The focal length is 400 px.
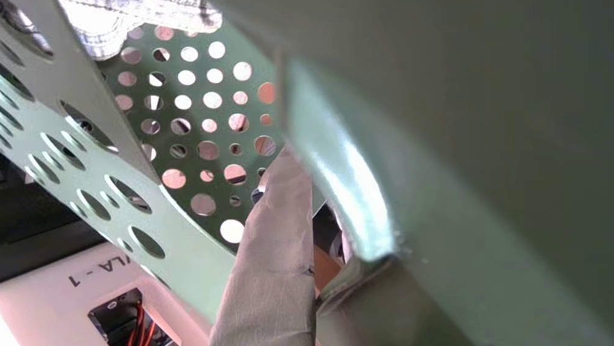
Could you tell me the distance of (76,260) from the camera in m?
0.383

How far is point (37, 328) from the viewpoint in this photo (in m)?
0.325

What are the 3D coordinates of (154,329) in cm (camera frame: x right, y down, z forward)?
(-15.2, 15.5, 38.1)

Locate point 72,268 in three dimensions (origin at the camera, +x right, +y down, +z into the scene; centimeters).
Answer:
(-23.2, 9.4, 37.6)

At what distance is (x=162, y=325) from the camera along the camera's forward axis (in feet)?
1.243

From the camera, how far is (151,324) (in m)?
0.385

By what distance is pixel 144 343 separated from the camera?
1.225 ft

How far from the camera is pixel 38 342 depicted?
319 mm

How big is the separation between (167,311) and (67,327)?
8.7cm

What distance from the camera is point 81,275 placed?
375 millimetres

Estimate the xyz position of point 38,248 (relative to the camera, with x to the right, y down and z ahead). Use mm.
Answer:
(-267, 75, 376)

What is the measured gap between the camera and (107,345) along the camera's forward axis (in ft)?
1.150

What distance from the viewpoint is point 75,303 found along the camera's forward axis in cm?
35.3
